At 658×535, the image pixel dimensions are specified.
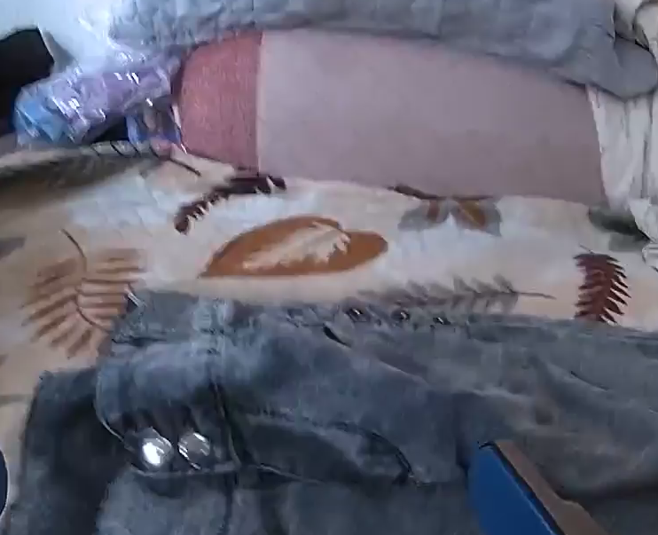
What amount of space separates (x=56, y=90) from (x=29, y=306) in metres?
0.354

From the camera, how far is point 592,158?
60.6 centimetres

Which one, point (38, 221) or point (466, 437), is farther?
point (38, 221)

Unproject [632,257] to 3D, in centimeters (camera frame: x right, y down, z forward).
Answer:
(34.5, -1.4, 54.5)

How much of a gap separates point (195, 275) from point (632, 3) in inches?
24.43

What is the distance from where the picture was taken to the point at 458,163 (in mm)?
609

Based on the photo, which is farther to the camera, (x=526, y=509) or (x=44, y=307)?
(x=44, y=307)

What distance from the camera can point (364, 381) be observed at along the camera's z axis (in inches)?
10.24

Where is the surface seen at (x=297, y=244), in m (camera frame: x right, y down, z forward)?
(-0.029, -0.021, 0.500)

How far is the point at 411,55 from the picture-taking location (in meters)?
0.591

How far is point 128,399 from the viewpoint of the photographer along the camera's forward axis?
25.5 cm

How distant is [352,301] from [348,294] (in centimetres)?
1.3

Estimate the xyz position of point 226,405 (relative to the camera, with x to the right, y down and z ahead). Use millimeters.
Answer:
(-51, 70, 266)

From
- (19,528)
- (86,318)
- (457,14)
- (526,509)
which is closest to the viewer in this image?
(526,509)

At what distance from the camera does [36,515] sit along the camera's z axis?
20.8 cm

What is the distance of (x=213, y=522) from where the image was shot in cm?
22.0

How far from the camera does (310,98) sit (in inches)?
23.21

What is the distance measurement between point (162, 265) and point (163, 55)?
1.015 ft

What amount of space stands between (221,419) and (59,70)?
79.6cm

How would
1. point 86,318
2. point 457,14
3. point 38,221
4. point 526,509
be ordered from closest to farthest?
1. point 526,509
2. point 86,318
3. point 38,221
4. point 457,14

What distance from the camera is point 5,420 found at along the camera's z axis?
10.68 inches

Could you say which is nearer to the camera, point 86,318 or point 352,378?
point 352,378

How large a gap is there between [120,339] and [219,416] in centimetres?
8.7
